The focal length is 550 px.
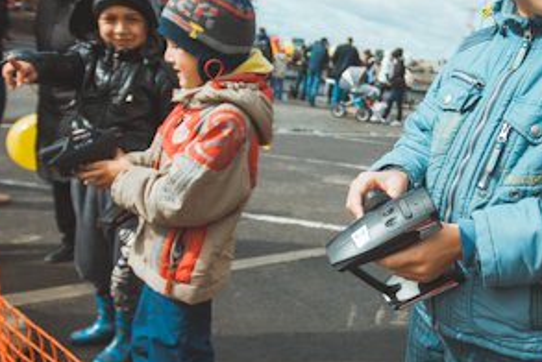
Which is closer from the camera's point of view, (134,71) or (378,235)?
(378,235)

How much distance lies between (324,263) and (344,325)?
108 centimetres

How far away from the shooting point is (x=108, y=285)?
292 centimetres

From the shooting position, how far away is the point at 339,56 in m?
16.8

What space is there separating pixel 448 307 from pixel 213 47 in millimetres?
1270

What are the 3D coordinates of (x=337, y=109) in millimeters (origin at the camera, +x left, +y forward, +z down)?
(-2085, 16735, -2141)

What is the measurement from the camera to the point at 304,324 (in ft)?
10.7

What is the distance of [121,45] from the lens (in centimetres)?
271

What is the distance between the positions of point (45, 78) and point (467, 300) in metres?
2.42

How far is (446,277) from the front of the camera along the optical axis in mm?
1129

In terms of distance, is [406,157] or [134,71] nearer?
[406,157]

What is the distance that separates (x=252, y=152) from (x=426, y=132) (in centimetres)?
81

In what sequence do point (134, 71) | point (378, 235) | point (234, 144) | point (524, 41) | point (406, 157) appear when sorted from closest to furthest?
point (378, 235) → point (524, 41) → point (406, 157) → point (234, 144) → point (134, 71)

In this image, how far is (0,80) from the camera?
3.90m

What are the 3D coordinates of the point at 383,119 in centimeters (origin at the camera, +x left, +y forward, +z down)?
(-342, 1627, -185)

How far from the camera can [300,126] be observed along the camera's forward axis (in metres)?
12.6

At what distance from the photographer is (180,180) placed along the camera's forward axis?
74.6 inches

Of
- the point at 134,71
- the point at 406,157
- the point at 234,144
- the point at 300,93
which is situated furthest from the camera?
the point at 300,93

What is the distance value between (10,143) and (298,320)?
2829 millimetres

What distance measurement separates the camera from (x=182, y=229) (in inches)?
81.0

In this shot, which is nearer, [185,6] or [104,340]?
[185,6]

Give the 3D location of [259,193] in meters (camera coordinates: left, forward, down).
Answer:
(0.09, 6.30, 0.15)

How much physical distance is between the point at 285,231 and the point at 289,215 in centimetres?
55
